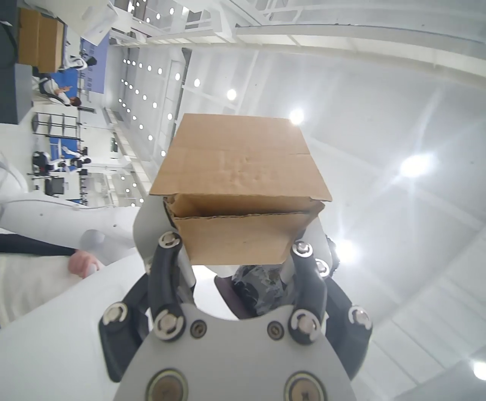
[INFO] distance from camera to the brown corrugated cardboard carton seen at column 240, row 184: 8.3 centimetres
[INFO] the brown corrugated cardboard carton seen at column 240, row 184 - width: 8.4 centimetres
